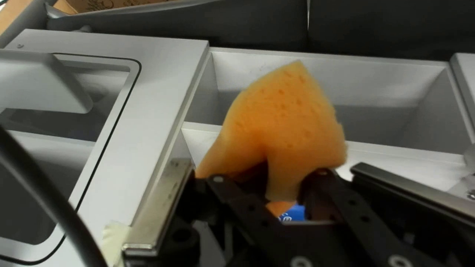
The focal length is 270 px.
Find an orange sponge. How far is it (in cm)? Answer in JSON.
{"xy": [285, 122], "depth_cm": 12.4}
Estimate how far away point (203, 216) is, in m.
0.098
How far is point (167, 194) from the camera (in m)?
0.108
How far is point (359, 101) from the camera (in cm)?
32.8
